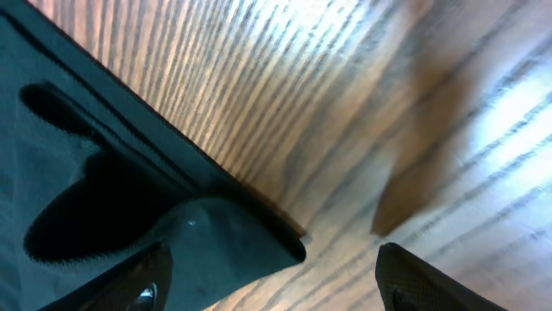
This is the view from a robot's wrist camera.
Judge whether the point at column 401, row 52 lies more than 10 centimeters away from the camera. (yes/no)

no

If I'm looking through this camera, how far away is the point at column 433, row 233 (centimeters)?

around 9.5 centimeters

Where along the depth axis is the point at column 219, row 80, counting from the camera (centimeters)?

around 9.1 centimeters

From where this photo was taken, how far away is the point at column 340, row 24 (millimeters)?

around 71 millimeters

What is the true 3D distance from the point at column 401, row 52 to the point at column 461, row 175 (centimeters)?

around 4.1 centimeters

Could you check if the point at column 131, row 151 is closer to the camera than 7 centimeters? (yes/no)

no

